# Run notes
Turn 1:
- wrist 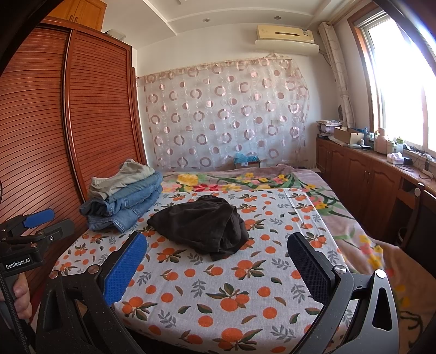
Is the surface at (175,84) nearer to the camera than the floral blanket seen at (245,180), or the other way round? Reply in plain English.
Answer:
The floral blanket seen at (245,180) is the nearer one.
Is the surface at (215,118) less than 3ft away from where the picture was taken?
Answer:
No.
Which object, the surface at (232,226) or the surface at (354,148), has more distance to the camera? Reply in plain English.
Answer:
The surface at (354,148), by depth.
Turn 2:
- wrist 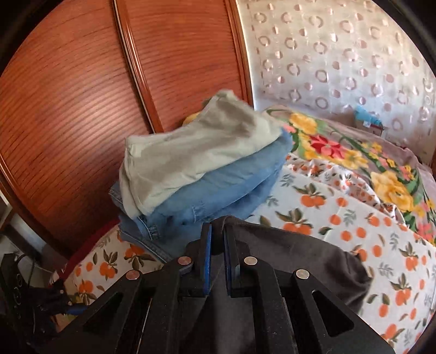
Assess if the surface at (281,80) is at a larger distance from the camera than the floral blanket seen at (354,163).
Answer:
Yes.
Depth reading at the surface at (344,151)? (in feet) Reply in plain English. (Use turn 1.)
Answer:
4.3ft or so.
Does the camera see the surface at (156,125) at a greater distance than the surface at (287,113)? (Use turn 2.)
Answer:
No.
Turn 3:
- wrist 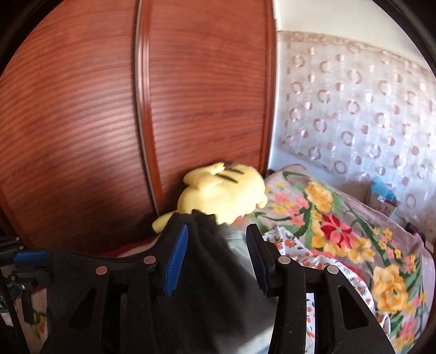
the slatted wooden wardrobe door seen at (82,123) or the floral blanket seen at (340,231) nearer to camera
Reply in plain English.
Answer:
The slatted wooden wardrobe door.
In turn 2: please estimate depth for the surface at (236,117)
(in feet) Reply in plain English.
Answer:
The surface at (236,117) sits about 0.7ft away.
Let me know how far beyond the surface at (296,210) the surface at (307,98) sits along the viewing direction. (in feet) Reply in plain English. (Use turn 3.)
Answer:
The gap is 2.1ft.
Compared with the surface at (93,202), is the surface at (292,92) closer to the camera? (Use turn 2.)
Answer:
No.
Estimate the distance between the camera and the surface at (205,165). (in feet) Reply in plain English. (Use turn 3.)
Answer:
2.6ft from the camera.
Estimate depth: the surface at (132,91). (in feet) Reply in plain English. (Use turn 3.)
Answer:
I'd say 1.5ft.
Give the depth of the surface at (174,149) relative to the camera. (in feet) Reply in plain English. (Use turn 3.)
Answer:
Depth: 2.1ft.
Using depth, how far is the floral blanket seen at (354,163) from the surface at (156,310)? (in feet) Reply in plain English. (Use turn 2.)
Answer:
Around 3.0ft.
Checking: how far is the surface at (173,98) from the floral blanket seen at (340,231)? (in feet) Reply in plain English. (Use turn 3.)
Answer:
I'd say 3.1ft.
